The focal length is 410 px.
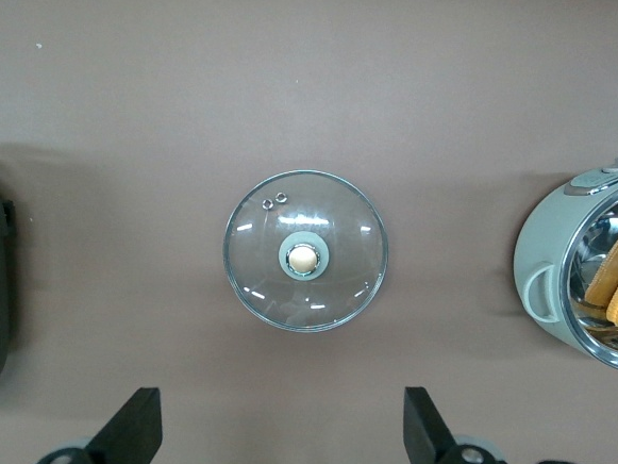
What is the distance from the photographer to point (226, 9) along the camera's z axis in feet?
1.86

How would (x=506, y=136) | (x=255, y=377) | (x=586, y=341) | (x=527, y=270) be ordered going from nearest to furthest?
(x=586, y=341) → (x=527, y=270) → (x=506, y=136) → (x=255, y=377)

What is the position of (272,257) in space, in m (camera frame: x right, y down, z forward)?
(-0.053, 0.037, 0.608)

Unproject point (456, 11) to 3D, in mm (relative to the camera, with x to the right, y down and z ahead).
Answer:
(201, -301, 564)

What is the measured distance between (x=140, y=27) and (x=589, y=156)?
2.153 ft

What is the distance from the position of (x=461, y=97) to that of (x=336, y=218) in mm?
242

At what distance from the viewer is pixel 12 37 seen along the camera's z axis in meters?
0.58

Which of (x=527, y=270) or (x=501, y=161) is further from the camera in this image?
(x=501, y=161)

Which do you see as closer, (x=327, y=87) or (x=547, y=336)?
(x=327, y=87)

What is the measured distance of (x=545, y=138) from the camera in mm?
582

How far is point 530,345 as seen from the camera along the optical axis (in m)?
0.62

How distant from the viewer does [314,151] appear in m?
0.59

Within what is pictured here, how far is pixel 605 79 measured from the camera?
57.1cm

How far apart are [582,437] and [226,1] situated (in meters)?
0.84

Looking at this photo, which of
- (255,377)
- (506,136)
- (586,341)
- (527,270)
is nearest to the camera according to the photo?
(586,341)

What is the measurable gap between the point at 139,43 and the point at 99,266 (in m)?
0.33

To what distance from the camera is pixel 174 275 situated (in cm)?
61.3

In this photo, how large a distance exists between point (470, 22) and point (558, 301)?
1.263 feet

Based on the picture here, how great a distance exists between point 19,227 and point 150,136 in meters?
0.24

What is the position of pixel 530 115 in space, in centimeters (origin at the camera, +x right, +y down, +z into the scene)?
(31.1, -16.4, 57.8)

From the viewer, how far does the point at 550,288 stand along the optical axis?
49.5cm

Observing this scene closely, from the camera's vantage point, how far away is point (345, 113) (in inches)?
22.91

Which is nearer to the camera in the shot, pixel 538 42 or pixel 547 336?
pixel 538 42
